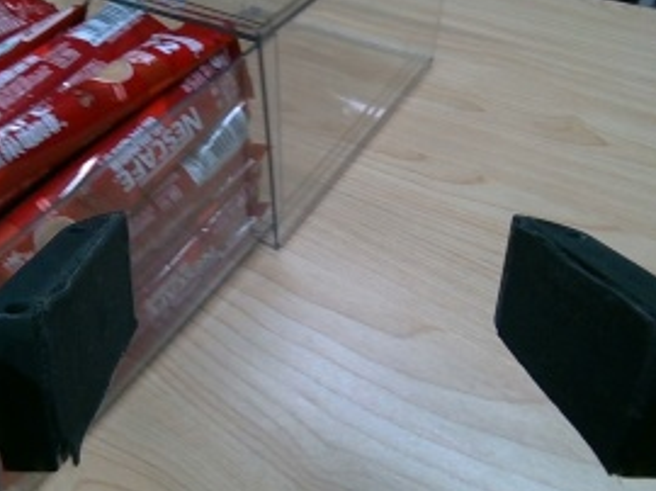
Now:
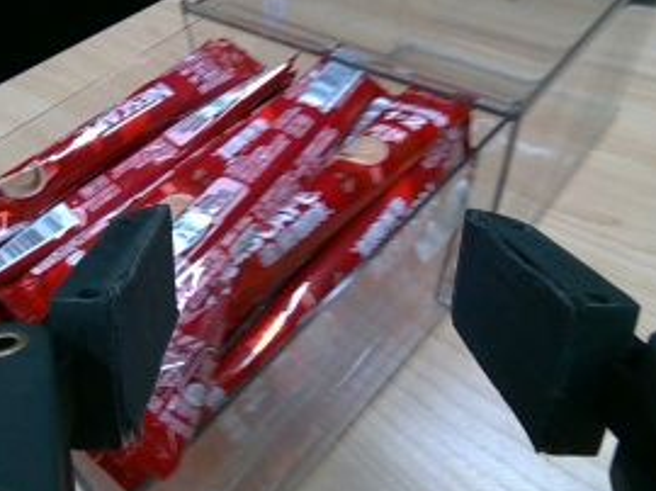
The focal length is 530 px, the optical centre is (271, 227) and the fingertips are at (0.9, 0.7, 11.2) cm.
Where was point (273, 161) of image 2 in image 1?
[31, 89]
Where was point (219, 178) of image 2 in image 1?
out of view
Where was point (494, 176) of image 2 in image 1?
[260, 101]
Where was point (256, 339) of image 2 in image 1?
out of view
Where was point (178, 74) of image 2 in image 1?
out of view
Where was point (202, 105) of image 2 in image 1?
out of view
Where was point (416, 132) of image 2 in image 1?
[167, 56]
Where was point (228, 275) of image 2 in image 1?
out of view
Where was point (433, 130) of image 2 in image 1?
[188, 54]
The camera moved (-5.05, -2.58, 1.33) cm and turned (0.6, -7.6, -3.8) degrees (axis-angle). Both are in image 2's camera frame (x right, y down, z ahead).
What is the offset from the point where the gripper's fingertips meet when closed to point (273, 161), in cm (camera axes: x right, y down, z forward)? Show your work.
Same point in image 1: (31, 89)
Lens distortion: small
Without the rotation = (31, 89) rotated by (-0.6, 7.6, 3.8) degrees = (121, 89)
Disparity in x = 121 - 273 = -152 px
Pixels from centre = 121 - 271 = -150 px
Depth = (focal length × move right - pixels from centre × move ahead) / disparity = (530 × (-5.05) - (-150) × 1.33) / (-152) = (-2676.5 - (-199.5)) / (-152) = -2477 / (-152) = 16.3 cm
Right of the camera = (x - centre x) × depth / focal length = (273 - 271) × 16.3 / 530 = 0.1 cm
Down from the camera = (y - centre y) × depth / focal length = (161 - 227) × 16.3 / 530 = -2.0 cm
Offset = (right, down, depth) - fingertips = (0.1, -2.0, 16.3) - (0.9, 0.7, 11.2) = (-0.8, -2.7, 5.1) cm
Between the fingers? no
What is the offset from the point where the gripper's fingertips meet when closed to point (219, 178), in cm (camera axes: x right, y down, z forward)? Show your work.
Same point in image 1: out of view, so can't triangulate
Depth ≈ 15.8 cm
Right of the camera = (x - centre x) × depth / focal length = (219 - 271) × 15.8 / 530 = -1.6 cm
Down from the camera = (y - centre y) × depth / focal length = (178 - 227) × 15.8 / 530 = -1.5 cm
Offset = (right, down, depth) - fingertips = (-1.6, -1.5, 15.8) - (0.9, 0.7, 11.2) = (-2.5, -2.2, 4.6) cm
Between the fingers? no
